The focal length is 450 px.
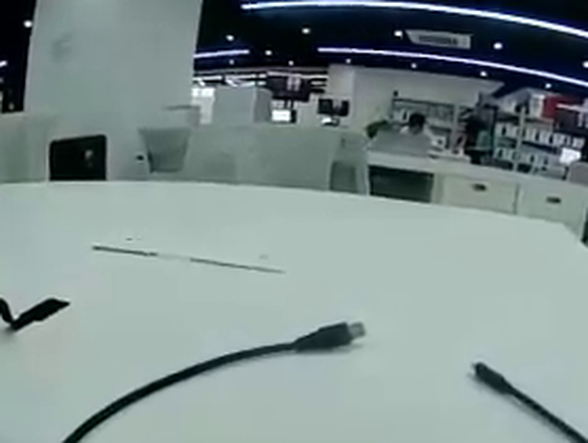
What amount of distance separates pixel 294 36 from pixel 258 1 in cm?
80.5

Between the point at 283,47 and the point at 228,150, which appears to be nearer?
the point at 228,150

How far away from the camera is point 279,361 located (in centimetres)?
30.1

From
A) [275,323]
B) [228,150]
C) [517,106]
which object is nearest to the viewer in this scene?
[275,323]

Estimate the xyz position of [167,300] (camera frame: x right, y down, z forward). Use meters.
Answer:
(-0.123, 0.071, 0.410)

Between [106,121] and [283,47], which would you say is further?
[283,47]

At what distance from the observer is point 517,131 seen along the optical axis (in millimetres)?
4923

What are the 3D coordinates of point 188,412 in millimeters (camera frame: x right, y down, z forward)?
(-67, 109, 241)

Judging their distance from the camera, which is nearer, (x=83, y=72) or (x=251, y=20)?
(x=83, y=72)

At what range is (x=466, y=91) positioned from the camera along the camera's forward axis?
210.61 inches

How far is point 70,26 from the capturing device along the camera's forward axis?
2775 mm

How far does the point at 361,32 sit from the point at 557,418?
20.197 ft

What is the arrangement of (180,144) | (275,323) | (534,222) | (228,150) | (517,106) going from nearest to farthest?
1. (275,323)
2. (534,222)
3. (228,150)
4. (180,144)
5. (517,106)

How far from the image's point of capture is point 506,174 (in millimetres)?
2293

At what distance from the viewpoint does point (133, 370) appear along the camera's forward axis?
0.933 feet

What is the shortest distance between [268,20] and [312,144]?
5.300 metres

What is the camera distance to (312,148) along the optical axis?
1238 mm

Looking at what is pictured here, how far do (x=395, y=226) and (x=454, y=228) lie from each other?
11.4 centimetres

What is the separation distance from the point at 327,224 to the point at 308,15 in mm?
5657

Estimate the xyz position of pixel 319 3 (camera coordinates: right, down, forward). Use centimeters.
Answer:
(17.6, -268.0, 496.4)

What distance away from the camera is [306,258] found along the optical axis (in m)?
0.545

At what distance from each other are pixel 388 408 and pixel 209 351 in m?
0.140

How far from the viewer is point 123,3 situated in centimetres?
267.9
